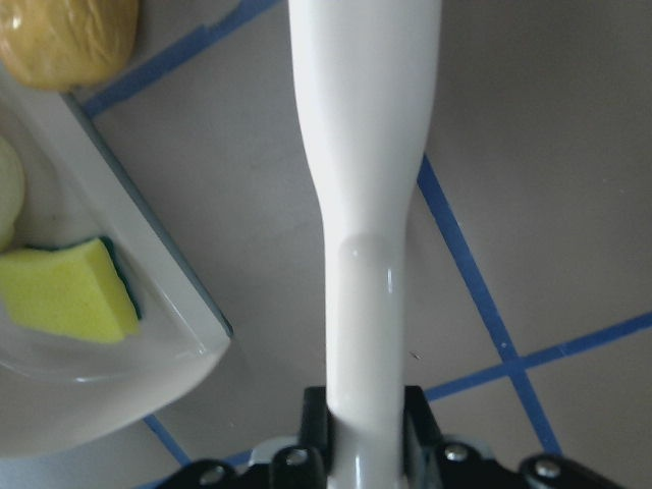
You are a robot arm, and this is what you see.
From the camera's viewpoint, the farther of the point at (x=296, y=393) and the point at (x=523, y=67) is the point at (x=296, y=393).
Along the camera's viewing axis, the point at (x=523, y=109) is 22.4 cm out.
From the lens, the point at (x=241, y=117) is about 23.8 cm away.
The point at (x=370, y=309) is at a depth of 12.9 cm.
